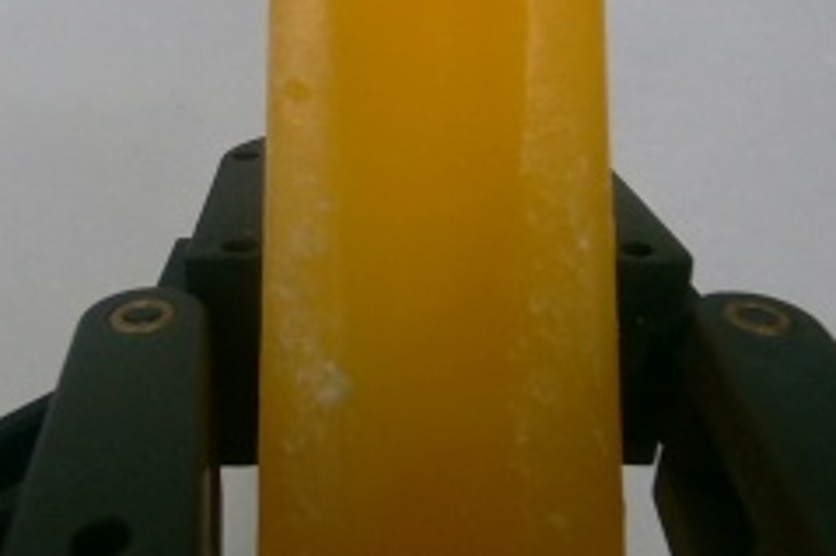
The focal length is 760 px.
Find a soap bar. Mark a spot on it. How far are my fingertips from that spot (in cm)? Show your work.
Where the fingertips would meet: pixel (390, 184), depth ≈ 10.8 cm
Soap bar: pixel (442, 505), depth ≈ 6.9 cm
Forward = object depth − fingertip depth = 6.9 − 10.8 = -3.9 cm
Right of the fingertips ≈ 0.3 cm
Down from the fingertips ≈ 3.1 cm
Total distance = √(forward² + right² + down²) = √((-3.9)² + 0.3² + 3.1²) = 5.0 cm
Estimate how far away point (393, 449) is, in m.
0.070
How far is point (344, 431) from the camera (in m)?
0.070
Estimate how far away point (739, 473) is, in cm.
6.4
